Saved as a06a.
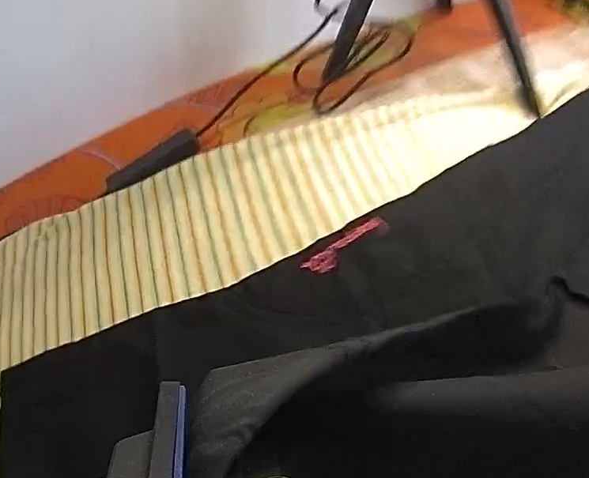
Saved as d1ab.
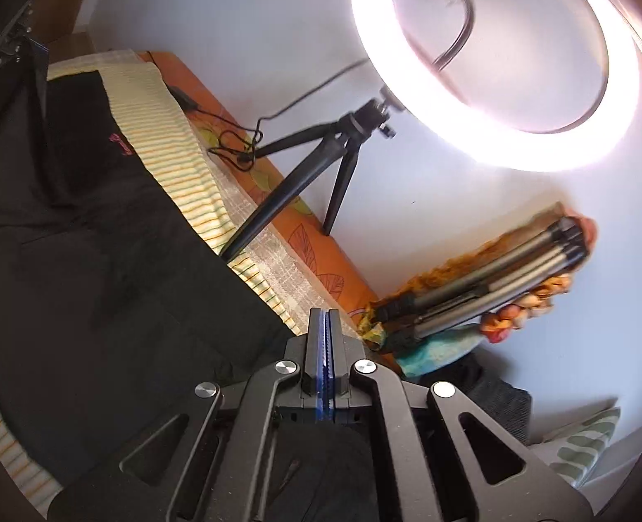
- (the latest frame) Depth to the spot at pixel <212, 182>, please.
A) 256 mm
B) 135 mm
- A) 256 mm
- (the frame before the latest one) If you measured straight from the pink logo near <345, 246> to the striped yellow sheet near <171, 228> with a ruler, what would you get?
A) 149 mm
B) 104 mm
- B) 104 mm
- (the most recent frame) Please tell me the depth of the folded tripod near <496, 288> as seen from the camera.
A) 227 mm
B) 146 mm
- A) 227 mm
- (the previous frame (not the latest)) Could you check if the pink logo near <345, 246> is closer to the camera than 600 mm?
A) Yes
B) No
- A) Yes
